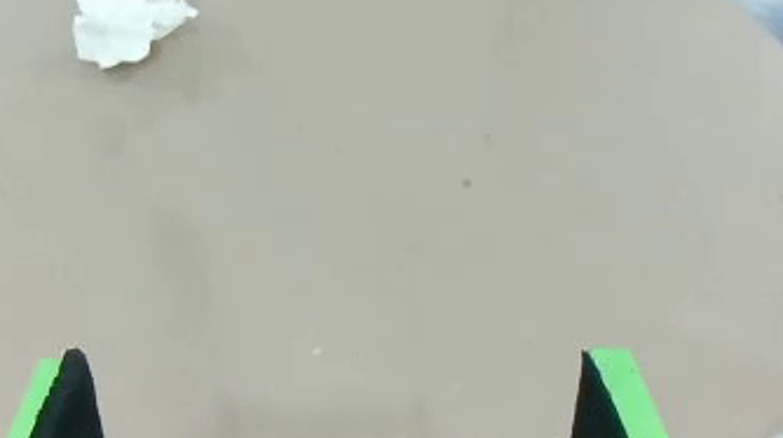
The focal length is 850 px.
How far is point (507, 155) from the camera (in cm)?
50.0
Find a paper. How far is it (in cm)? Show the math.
Position in the image: (127, 10)
Edge pixels: (76, 16), (193, 16)
Apparent span = 193 - 76 = 117 px
Actual span ≈ 7.3 cm
Distance from the camera = focal length · actual span / apparent span = 850 · 7.3 / 117 = 53.0 cm
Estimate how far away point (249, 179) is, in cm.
48.7
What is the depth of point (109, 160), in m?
0.486
